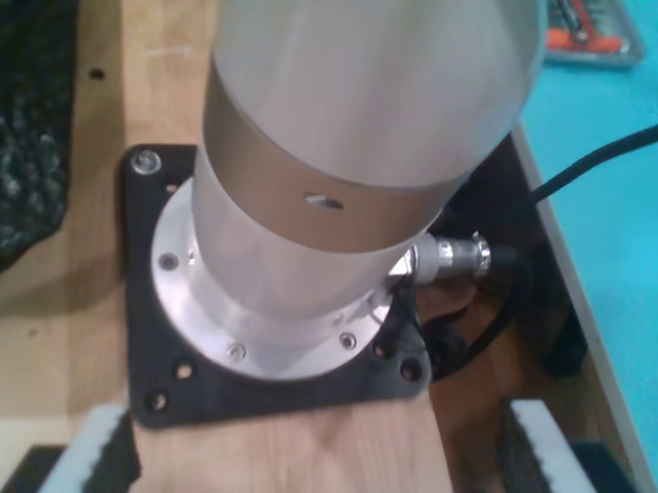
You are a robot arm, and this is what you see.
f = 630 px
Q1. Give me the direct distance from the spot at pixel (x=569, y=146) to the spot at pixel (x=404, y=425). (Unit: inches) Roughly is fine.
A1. 9

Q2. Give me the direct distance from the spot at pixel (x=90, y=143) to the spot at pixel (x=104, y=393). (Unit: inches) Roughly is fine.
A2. 5

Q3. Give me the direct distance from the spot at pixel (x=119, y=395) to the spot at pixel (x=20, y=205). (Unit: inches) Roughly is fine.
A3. 4

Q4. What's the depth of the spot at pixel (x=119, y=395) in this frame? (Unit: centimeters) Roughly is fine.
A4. 28

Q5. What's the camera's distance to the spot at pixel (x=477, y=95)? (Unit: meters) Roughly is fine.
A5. 0.15

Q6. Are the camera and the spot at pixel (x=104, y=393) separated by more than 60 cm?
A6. nope

